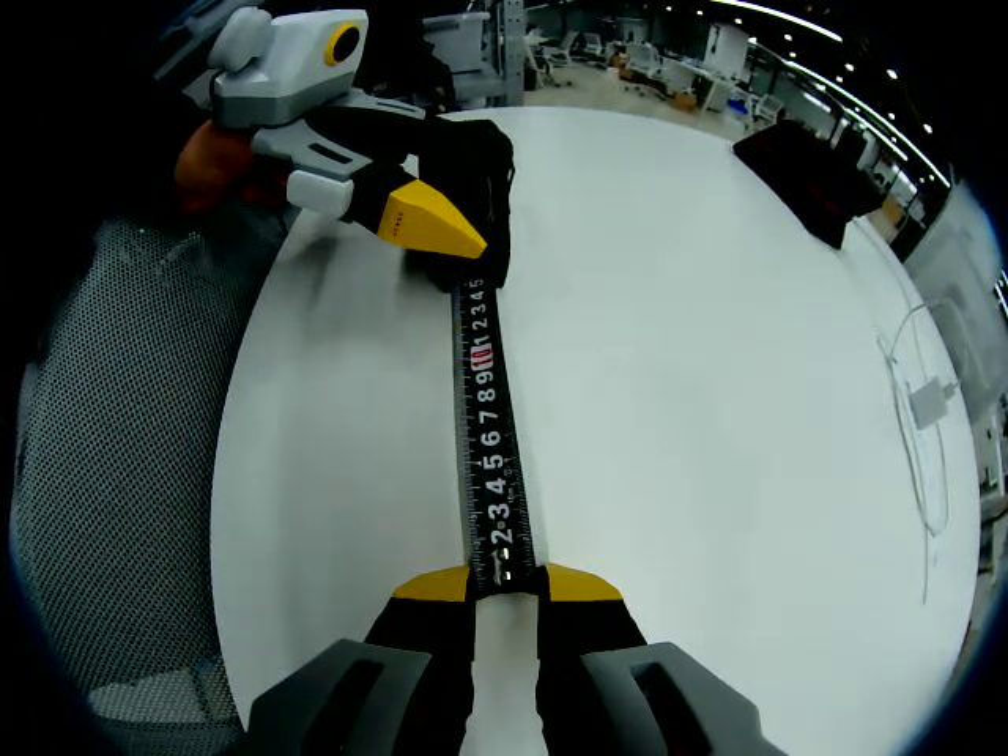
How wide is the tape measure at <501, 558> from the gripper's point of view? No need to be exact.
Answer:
I'd say 2 centimeters.
